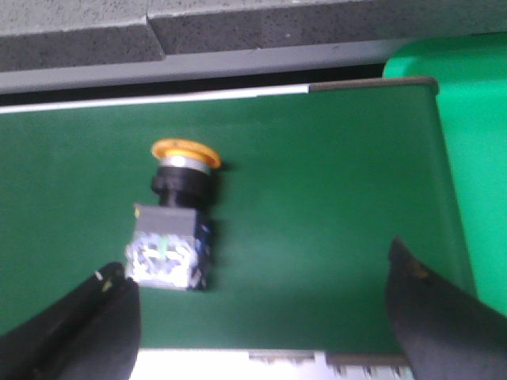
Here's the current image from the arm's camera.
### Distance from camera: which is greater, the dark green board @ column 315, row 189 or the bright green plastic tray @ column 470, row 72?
The bright green plastic tray is more distant.

